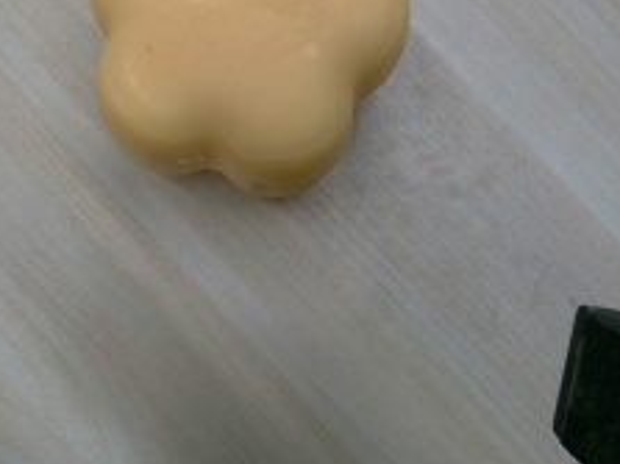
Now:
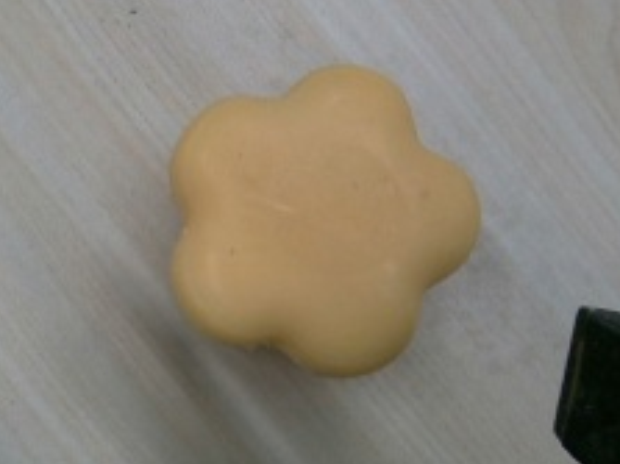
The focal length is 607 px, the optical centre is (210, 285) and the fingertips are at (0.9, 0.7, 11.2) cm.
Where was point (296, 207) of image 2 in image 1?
out of view
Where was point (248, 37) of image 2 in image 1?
out of view
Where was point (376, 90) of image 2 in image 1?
out of view
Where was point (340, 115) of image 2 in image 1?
out of view
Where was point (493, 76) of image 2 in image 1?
out of view
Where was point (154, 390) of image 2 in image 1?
[103, 240]
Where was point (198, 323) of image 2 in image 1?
[125, 132]
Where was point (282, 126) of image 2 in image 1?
out of view
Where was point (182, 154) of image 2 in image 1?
out of view
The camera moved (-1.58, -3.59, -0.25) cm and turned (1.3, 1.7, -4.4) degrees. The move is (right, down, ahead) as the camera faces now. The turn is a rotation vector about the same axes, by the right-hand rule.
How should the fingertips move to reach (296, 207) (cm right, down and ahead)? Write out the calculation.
Same point in image 1: out of view, so can't triangulate
Estimated depth: about 11.6 cm
Right of the camera = (x - centre x) * depth / focal length = (296 - 210) * 11.6 / 607 = 1.6 cm
Down from the camera = (y - centre y) * depth / focal length = (207 - 285) * 11.6 / 607 = -1.5 cm
Offset = (right, down, depth) - fingertips = (1.6, -1.5, 11.6) - (0.9, 0.7, 11.2) = (0.7, -2.2, 0.4) cm
If I closed now, would that point be between the fingertips? no
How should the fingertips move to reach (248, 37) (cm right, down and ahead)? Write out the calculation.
Same point in image 1: out of view, so can't triangulate
Estimated depth: about 15.7 cm
Right of the camera = (x - centre x) * depth / focal length = (248 - 210) * 15.7 / 607 = 1.0 cm
Down from the camera = (y - centre y) * depth / focal length = (37 - 285) * 15.7 / 607 = -6.4 cm
Offset = (right, down, depth) - fingertips = (1.0, -6.4, 15.7) - (0.9, 0.7, 11.2) = (0.1, -7.1, 4.5) cm
If I closed now, would that point be between the fingertips? no
